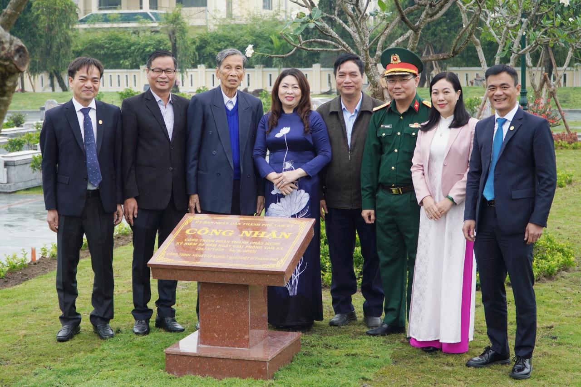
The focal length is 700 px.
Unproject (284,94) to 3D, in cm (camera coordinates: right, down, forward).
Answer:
(-4, -71, 499)

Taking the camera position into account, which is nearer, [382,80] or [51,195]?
[51,195]

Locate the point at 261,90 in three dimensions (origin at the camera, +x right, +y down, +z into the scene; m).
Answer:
(-1.25, -4.47, 30.09)

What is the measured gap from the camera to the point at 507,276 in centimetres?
652

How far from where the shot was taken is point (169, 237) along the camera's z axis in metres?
4.35

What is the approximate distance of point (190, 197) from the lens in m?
5.04

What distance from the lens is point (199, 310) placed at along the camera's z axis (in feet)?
15.3

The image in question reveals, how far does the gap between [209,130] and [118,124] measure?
0.64 m

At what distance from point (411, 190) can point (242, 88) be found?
34.9m

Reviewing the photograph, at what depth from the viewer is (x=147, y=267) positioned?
16.7 ft

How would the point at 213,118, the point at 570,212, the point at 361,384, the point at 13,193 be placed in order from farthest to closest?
the point at 13,193, the point at 570,212, the point at 213,118, the point at 361,384

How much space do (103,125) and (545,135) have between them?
114 inches

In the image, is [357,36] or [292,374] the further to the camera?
[357,36]

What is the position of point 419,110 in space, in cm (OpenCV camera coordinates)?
(90, -58, 483)

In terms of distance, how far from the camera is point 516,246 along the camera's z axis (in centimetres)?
401

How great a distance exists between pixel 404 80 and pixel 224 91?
1.31 metres

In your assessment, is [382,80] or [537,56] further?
[537,56]

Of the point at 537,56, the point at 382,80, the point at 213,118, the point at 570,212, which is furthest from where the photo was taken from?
the point at 537,56

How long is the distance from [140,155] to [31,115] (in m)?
28.0

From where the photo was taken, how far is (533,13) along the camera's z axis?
400 inches

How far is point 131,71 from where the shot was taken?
42094mm

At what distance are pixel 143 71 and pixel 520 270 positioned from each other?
3954cm

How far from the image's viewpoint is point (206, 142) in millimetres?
5023
